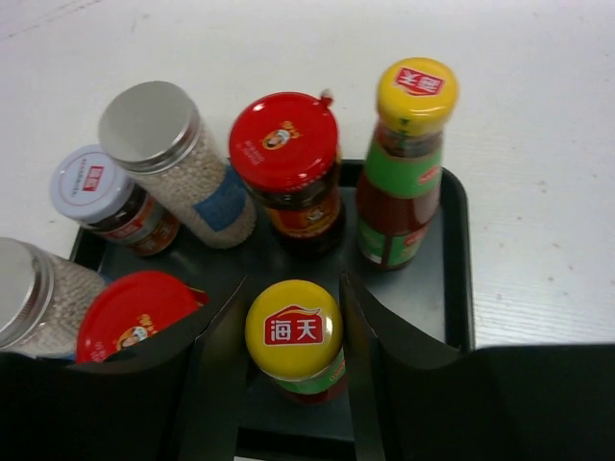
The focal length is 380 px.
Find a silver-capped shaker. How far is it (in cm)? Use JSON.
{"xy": [168, 154], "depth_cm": 21.2}
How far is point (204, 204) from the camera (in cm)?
26.4
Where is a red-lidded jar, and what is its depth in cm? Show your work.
Pixel: (286, 168)
Edges: (240, 174), (340, 169)
Span in the image = √((340 - 240)² + (174 - 169)²) = 100 px
True span ≈ 6.0 cm
Depth = focal length · true span / span in the image = 380 · 6.0 / 100 = 22.8 cm
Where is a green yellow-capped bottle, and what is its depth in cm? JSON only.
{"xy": [292, 336], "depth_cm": 11.5}
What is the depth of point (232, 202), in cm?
28.8
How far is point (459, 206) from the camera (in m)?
0.310
